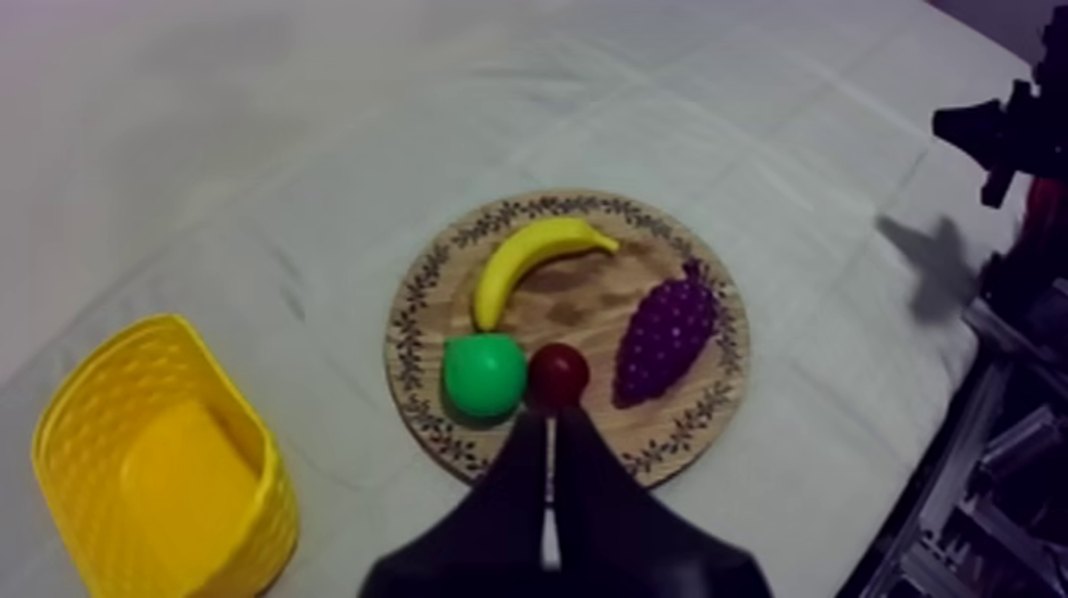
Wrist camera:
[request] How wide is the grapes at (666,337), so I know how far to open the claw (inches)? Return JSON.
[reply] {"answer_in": 2.5}
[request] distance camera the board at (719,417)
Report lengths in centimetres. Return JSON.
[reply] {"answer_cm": 49.1}
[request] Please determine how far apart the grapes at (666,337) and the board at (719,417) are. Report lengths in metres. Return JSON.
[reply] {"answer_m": 0.081}
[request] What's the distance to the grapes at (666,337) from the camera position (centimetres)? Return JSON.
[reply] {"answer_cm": 49.4}
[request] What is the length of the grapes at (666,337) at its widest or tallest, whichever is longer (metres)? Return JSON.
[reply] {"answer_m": 0.127}
